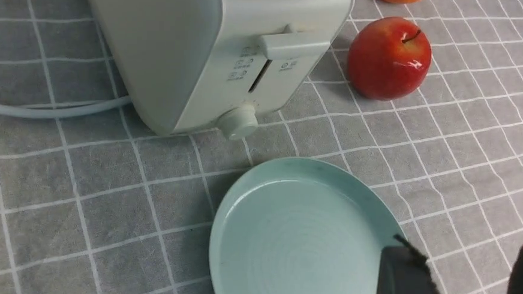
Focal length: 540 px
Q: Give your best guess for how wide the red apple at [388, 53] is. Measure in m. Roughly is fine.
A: about 0.08 m
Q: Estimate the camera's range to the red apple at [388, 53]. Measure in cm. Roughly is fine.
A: about 51 cm
